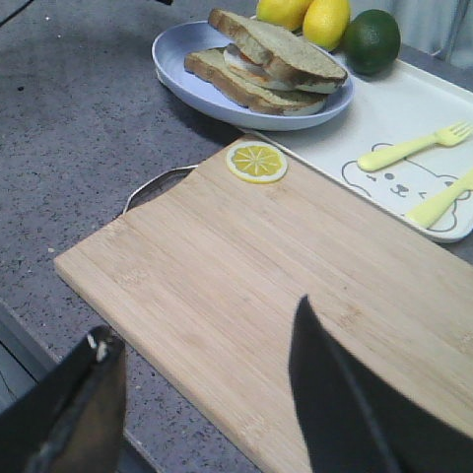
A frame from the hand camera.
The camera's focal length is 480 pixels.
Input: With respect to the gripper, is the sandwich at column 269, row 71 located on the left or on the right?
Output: right
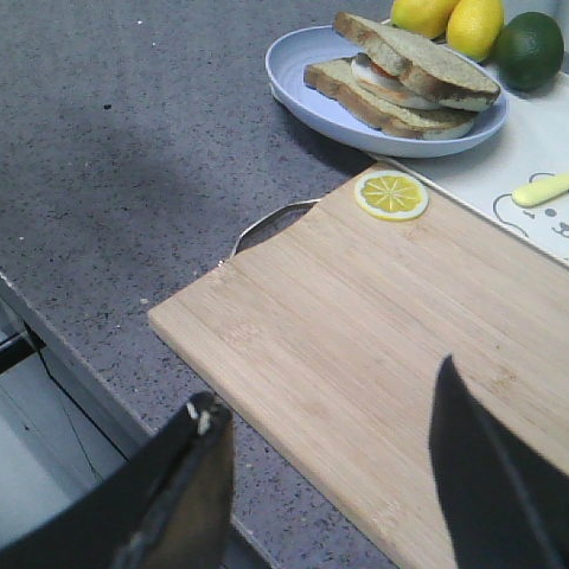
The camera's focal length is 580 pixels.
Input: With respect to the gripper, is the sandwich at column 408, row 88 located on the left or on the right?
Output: right
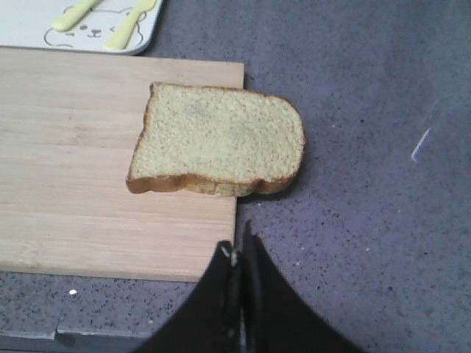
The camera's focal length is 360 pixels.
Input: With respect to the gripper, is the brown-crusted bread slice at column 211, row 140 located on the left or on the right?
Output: left
